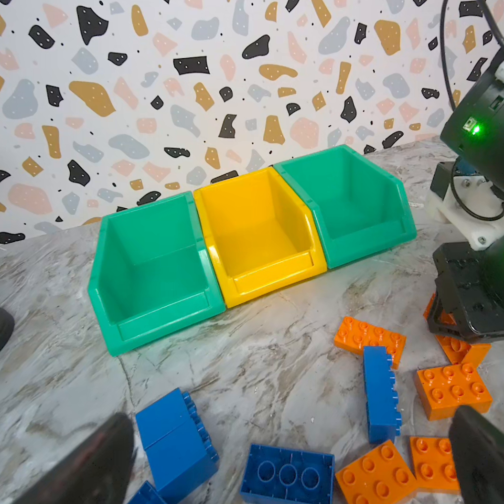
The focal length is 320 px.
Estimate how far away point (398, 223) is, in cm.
39.1
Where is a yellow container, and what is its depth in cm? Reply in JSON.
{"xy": [263, 243], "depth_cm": 45.8}
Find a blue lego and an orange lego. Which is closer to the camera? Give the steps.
Blue lego: pixel (288, 478), depth ~ 23.2 cm
Orange lego: pixel (451, 386), depth ~ 25.8 cm
Depths: 23.2 < 25.8
Answer: blue lego
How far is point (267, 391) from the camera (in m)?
0.293
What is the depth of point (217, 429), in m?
0.273
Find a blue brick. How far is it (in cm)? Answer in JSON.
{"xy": [145, 500], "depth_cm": 22.2}
